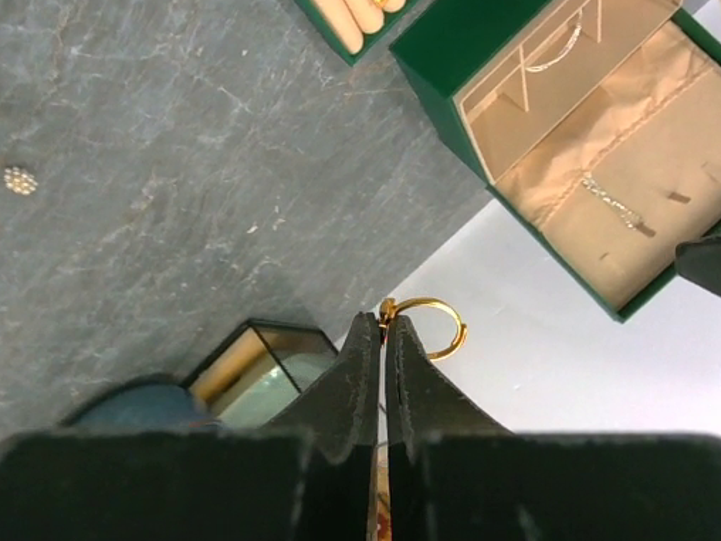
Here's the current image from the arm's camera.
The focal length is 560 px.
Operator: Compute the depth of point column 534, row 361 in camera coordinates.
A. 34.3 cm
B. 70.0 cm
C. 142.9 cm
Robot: B.
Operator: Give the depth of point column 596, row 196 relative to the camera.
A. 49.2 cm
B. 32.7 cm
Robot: A.
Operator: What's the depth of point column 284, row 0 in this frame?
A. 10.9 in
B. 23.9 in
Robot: A.
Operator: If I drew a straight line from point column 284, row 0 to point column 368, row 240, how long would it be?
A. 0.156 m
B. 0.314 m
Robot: B.
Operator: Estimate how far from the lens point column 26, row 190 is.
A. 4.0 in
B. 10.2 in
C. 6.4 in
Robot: B.
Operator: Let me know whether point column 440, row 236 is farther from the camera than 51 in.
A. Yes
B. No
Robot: B.
